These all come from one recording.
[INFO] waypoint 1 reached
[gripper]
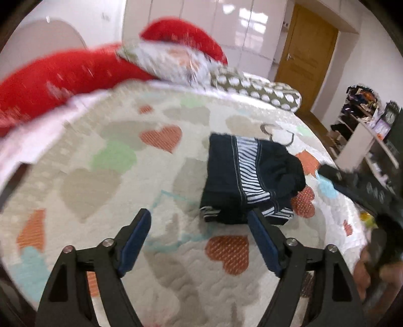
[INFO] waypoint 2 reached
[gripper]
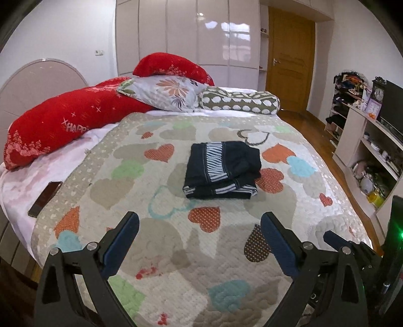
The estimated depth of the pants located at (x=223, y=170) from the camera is 11.7 in.
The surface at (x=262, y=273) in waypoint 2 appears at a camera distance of 6.9 in.
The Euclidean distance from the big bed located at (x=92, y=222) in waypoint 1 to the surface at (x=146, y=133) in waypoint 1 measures 8.3 in.
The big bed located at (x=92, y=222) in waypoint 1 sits 6.4 in from the camera.
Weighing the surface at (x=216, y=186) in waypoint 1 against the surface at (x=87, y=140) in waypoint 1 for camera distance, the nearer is the surface at (x=216, y=186) in waypoint 1.
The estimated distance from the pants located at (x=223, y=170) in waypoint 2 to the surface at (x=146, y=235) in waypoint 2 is 7.3 in.
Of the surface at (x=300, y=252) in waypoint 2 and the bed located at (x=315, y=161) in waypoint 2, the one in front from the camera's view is the surface at (x=300, y=252) in waypoint 2.
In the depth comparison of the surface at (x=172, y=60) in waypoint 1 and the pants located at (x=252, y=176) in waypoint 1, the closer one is the pants located at (x=252, y=176) in waypoint 1.
